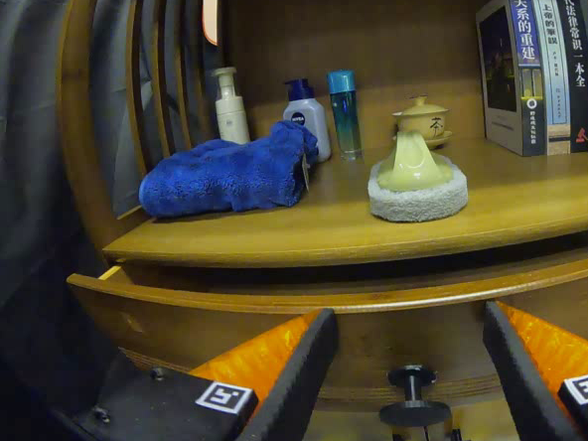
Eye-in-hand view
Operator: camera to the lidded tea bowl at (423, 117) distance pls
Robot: 36.0 centimeters, roughly.
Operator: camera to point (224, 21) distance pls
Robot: 43.5 centimeters, roughly.
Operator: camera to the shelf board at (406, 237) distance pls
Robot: 18.1 centimeters, roughly.
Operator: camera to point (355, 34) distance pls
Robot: 40.3 centimeters, roughly.
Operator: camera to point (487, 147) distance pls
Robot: 35.5 centimeters, roughly.
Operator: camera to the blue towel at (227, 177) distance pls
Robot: 26.5 centimeters, roughly.
